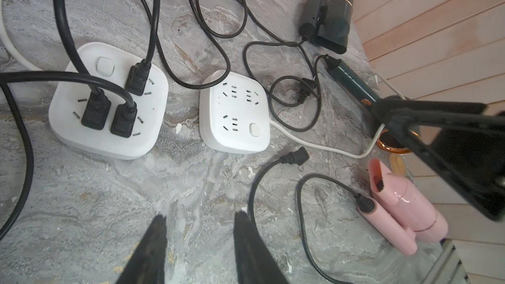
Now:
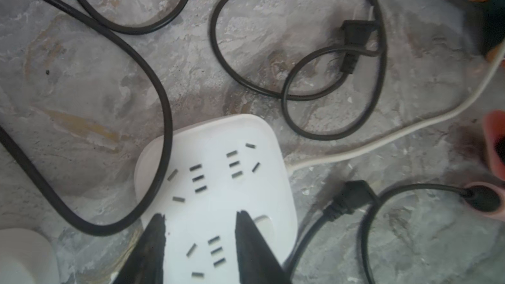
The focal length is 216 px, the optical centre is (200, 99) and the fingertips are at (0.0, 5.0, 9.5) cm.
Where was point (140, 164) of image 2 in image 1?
[211, 75]
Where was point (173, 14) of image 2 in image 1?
[231, 36]
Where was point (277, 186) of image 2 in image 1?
[264, 116]
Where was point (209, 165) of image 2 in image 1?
[239, 89]
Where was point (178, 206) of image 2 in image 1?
[224, 96]
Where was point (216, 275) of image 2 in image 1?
[232, 133]
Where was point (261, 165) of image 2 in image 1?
[259, 103]
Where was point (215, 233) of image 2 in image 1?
[236, 117]
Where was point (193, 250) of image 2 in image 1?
[226, 117]
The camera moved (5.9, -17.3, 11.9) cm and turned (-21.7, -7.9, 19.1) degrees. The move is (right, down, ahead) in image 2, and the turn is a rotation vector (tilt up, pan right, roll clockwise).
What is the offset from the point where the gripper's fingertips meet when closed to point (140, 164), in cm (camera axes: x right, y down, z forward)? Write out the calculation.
In image 1: (211, 75)
Lens distortion: small
Corrected for the turn = (211, 75) rotated by (21.7, 7.9, -19.1) degrees = (220, -24)
Shift in y = -24 - 164 = -188 px
Pixels from centre = -24 - 99 = -123 px
Depth = (focal length * move down - pixels from centre * move ahead) / shift = (216 * (-17.3) - (-123) * 11.9) / (-188) = (-3736.8 - (-1463.7)) / (-188) = -2273.1 / (-188) = 12.1 cm
Right of the camera: about -3.3 cm
Down from the camera: about 3.4 cm
From the fingertips = (right, down, depth) - fingertips = (-3.3, 3.4, 12.1) - (0.0, 5.0, 9.5) = (-3.3, -1.6, 2.6) cm
Between the fingers? no
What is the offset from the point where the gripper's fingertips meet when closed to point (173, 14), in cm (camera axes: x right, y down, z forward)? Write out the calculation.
In image 1: (231, 36)
Lens distortion: small
Corrected for the turn = (231, 36) rotated by (21.7, 7.9, -19.1) degrees = (228, -86)
Shift in y = -86 - 14 = -100 px
Pixels from centre = -86 - 99 = -185 px
Depth = (focal length * move down - pixels from centre * move ahead) / shift = (216 * (-17.3) - (-185) * 11.9) / (-100) = (-3736.8 - (-2201.5)) / (-100) = -1535.3 / (-100) = 15.4 cm
Right of the camera: about -1.9 cm
Down from the camera: about -5.7 cm
From the fingertips = (right, down, depth) - fingertips = (-1.9, -5.7, 15.4) - (0.0, 5.0, 9.5) = (-1.9, -10.7, 5.9) cm
Between the fingers? no
